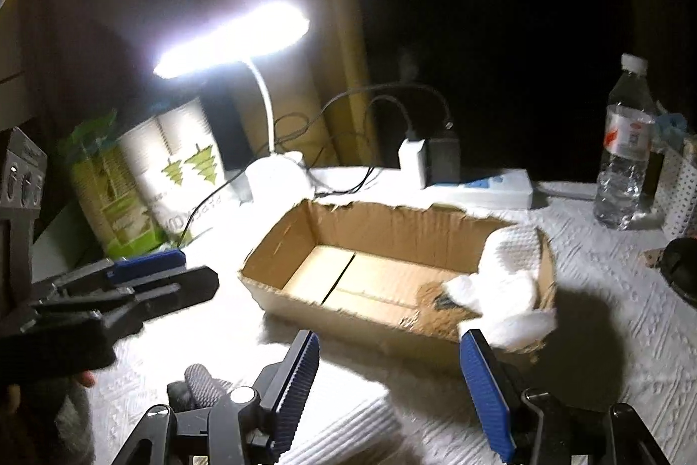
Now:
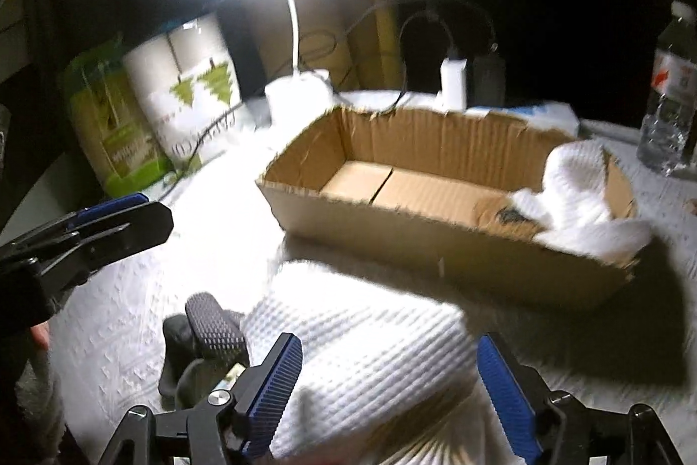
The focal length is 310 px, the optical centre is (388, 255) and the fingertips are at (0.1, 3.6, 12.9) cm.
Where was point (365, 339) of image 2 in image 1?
[314, 411]
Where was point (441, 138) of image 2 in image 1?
[393, 227]
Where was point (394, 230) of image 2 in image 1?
[343, 323]
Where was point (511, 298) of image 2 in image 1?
[446, 371]
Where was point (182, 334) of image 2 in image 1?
[183, 396]
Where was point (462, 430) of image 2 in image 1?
out of view
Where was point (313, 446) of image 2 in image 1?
out of view
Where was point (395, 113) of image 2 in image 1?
[352, 206]
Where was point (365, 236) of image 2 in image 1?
[323, 323]
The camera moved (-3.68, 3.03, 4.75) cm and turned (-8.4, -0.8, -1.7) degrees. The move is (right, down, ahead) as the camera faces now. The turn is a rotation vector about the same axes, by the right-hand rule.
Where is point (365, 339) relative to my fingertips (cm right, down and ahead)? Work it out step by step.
In image 1: (314, 411)
Lens distortion: too large to triangulate
Depth ≈ 14.3 cm
Right of the camera = (x - centre x) * depth / focal length = (365 - 388) * 14.3 / 310 = -1.1 cm
Down from the camera = (y - centre y) * depth / focal length = (339 - 255) * 14.3 / 310 = 3.9 cm
Offset = (right, down, depth) - fingertips = (-1.1, 3.9, 14.3) - (0.1, 3.6, 12.9) = (-1.2, 0.3, 1.4) cm
Would the fingertips close on that exact spot? maybe
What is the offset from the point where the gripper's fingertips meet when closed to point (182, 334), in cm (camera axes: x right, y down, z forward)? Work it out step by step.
In image 1: (183, 396)
Lens distortion: too large to triangulate
Depth ≈ 16.2 cm
Right of the camera ≈ -13.2 cm
Down from the camera ≈ 5.0 cm
Offset = (right, down, depth) - fingertips = (-13.2, 5.0, 16.2) - (0.1, 3.6, 12.9) = (-13.3, 1.4, 3.3) cm
Would the fingertips close on that exact spot? no
